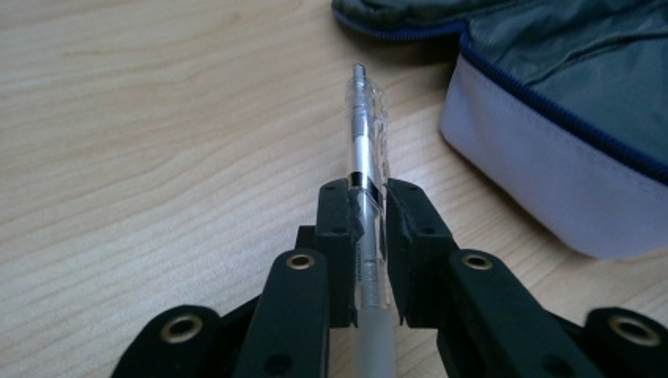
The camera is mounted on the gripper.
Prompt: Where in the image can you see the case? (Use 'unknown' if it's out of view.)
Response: <569, 118>

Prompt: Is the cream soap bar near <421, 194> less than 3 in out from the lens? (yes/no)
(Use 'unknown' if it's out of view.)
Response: unknown

